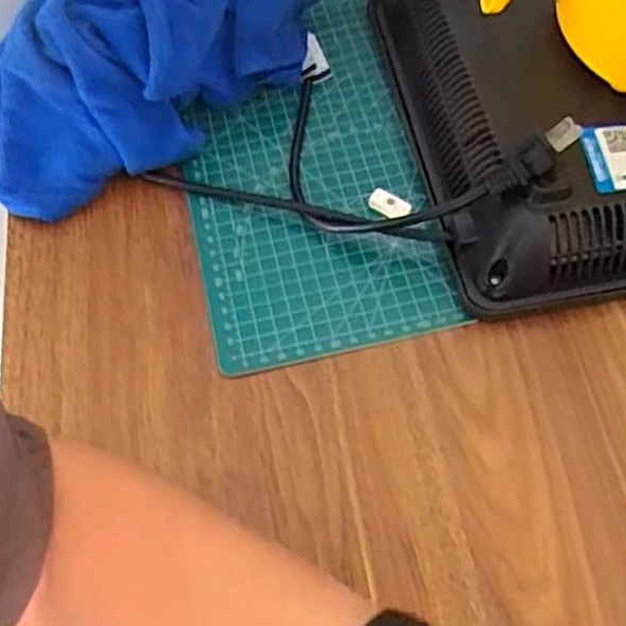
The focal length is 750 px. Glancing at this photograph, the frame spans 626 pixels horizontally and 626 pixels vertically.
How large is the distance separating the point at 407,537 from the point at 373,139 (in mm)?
250

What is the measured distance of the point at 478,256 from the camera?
41.1 centimetres

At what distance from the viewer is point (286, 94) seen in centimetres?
49.5

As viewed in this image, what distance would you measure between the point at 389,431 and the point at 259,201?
0.162m

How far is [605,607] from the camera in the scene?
352mm

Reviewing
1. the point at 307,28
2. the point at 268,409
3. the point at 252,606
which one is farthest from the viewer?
the point at 307,28

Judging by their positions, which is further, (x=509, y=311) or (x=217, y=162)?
(x=217, y=162)

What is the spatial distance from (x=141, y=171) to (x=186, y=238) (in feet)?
0.185

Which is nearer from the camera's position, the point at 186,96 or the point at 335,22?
the point at 186,96

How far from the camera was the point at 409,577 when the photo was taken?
1.165 feet

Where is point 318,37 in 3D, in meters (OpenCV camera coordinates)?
(0.004, -0.192, 0.511)

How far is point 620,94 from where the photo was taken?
0.419 metres

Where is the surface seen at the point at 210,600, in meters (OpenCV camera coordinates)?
(-0.036, 0.100, 0.271)

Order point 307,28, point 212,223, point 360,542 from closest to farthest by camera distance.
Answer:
point 360,542
point 212,223
point 307,28

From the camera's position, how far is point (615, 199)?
39.1cm

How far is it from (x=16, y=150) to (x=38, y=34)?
0.073 metres

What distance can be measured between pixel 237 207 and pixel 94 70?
116 millimetres

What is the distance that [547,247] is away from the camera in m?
0.397

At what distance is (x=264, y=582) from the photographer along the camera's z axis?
0.903 feet

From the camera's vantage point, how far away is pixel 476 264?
0.412m

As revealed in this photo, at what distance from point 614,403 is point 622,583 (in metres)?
0.086

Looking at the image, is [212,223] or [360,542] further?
[212,223]

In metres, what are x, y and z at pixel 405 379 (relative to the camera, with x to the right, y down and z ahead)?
(0.049, 0.035, 0.403)
